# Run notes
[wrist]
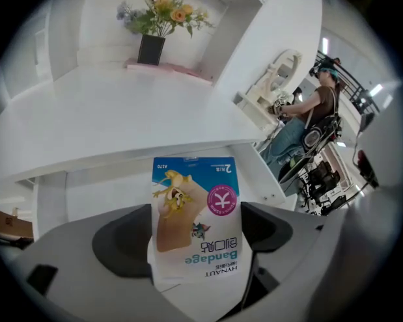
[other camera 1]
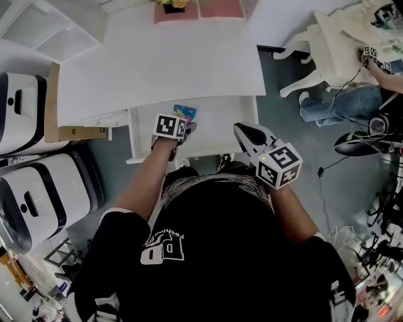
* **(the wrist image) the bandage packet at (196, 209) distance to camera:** 0.09 m
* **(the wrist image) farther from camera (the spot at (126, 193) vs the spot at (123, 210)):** the spot at (126, 193)
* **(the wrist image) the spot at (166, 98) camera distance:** 0.19 m
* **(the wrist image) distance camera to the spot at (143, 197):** 0.18 m
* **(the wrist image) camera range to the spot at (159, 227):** 0.08 m
